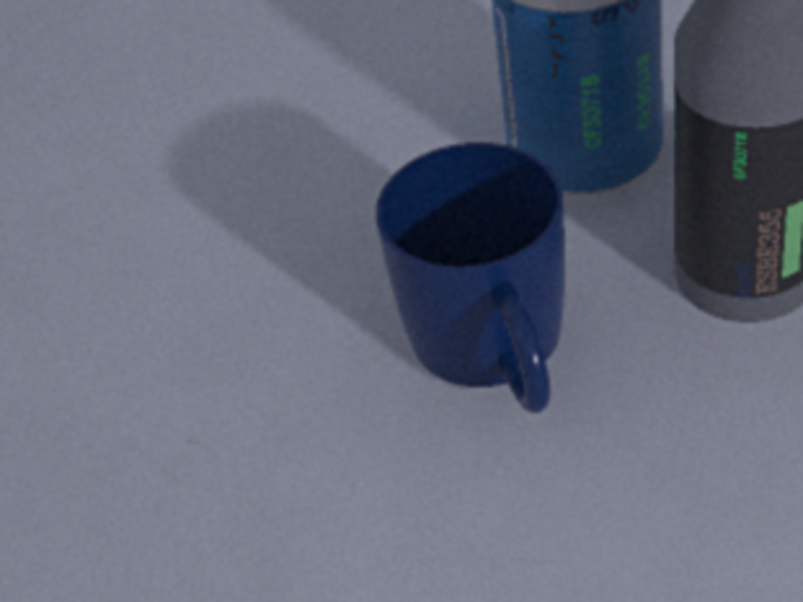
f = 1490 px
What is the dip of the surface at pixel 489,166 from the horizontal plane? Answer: approx. 89 degrees
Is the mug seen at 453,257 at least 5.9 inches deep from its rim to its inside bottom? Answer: no
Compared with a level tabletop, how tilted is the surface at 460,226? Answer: approx. 86 degrees
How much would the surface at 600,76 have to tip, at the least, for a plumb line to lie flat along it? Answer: approx. 0 degrees
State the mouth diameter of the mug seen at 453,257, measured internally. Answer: approx. 2.8 inches
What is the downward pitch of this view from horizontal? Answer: approx. 46 degrees
